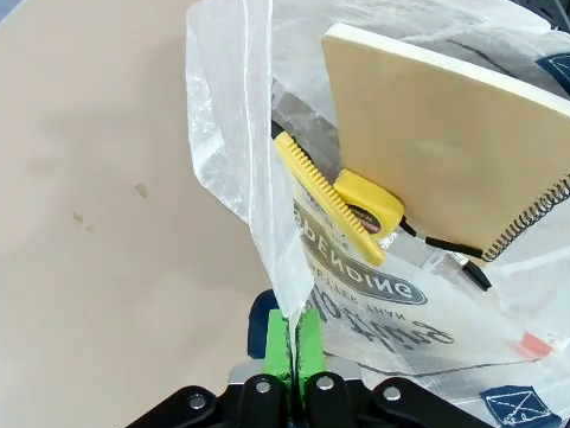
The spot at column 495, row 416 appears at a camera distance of 176 millimetres.
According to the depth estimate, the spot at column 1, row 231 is 315 millimetres from the camera.
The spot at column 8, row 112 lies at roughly 296 millimetres from the camera.
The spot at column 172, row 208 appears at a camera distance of 345 millimetres.
